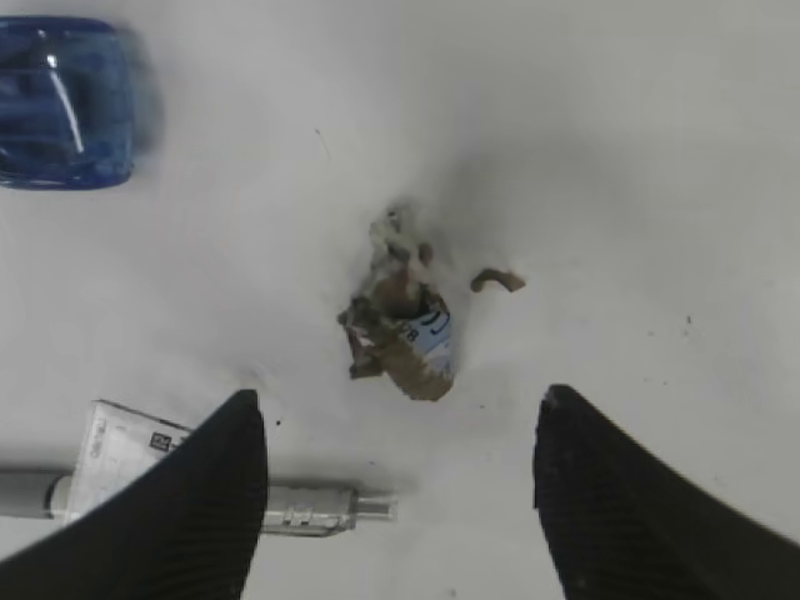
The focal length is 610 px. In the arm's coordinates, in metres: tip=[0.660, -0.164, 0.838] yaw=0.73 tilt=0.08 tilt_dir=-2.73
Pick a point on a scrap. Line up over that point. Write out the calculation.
Scrap: pixel (403, 328)
Going straight down, the gripper lands at: (400, 358)
Gap right in the picture ≈ 0.000 m
Gap up in the picture ≈ 0.008 m
Picture right, in the arm's axes = (cos(yaw), sin(yaw)) = (cos(0.73), sin(0.73)) = (0.745, 0.667)
Picture up, in the arm's axes = (-sin(yaw), cos(yaw)) = (-0.667, 0.745)
Move = gap right * picture right + gap up * picture up = 0.000 * (0.745, 0.667) + 0.008 * (-0.667, 0.745) = (-0.005, 0.006) m
Target = tip + move = (0.660, -0.164) + (-0.005, 0.006) = (0.655, -0.158) m
Length of the move = sqrt((-0.005)^2 + 0.006^2) = 0.008 m
Lined up before the move (within 0.02 m)? 0.008 < 0.02, so yes
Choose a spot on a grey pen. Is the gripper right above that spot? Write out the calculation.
Grey pen: pixel (314, 510)
Going straight down, the gripper lands at: (400, 358)
Gap right in the picture ≈ -0.024 m
Gap up in the picture ≈ -0.055 m
Picture right, in the arm's axes = (cos(yaw), sin(yaw)) = (cos(0.73), sin(0.73)) = (0.745, 0.667)
Picture up, in the arm's axes = (-sin(yaw), cos(yaw)) = (-0.667, 0.745)
Move = gap right * picture right + gap up * picture up = -0.024 * (0.745, 0.667) + (-0.055) * (-0.667, 0.745) = (0.019, -0.057) m
Target = tip + move = (0.660, -0.164) + (0.019, -0.057) = (0.679, -0.221) m
Length of the move = sqrt(0.019^2 + (-0.057)^2) = 0.060 m
Lined up (within 0.02 m)? 0.060 >= 0.02, so no
